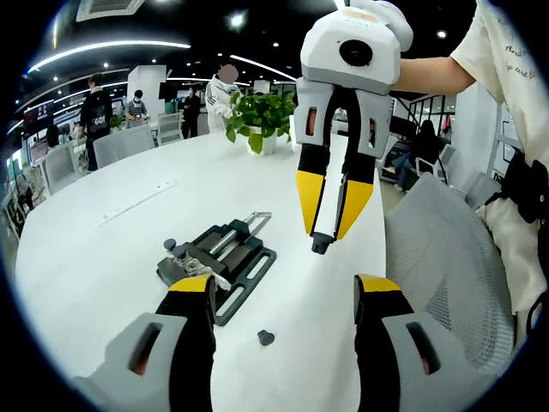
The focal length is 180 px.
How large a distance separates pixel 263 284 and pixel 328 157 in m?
0.192

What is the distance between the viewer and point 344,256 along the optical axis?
0.292 metres

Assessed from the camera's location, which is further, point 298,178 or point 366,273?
point 366,273

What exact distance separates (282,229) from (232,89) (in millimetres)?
1602

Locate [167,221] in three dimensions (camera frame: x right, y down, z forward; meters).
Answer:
(-0.243, 0.049, 0.330)

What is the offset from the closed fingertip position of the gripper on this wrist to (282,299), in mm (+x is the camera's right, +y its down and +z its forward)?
(-2, 74, 99)

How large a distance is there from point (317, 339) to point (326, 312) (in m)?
0.043

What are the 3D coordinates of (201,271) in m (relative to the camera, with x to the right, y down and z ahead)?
(-0.093, 0.084, 0.184)

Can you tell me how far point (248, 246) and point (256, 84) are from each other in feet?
20.071

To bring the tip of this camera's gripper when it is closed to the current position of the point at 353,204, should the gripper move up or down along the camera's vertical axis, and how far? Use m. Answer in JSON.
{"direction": "up", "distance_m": 0.054}

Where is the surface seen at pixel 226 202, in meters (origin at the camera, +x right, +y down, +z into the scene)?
(-0.130, 0.009, 0.417)

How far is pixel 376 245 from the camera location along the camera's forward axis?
320mm

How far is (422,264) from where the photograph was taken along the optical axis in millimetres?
213

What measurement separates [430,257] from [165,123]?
3.403 meters

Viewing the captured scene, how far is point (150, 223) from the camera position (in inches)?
12.41

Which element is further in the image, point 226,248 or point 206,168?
point 206,168

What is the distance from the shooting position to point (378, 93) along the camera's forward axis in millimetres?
117

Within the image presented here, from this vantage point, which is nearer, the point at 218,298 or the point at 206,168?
the point at 218,298

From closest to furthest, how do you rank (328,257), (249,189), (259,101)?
(328,257) < (249,189) < (259,101)

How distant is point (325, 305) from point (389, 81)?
0.256 m

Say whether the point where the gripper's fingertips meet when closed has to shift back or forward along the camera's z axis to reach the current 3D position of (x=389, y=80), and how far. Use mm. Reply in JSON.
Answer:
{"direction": "back", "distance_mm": 18}

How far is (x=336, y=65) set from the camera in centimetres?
10.2

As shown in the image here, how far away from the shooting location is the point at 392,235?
0.343m

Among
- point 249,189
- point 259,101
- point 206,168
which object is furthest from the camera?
point 259,101

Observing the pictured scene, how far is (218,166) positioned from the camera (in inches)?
25.32

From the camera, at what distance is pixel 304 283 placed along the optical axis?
0.786 ft

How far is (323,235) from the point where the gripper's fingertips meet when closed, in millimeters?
46
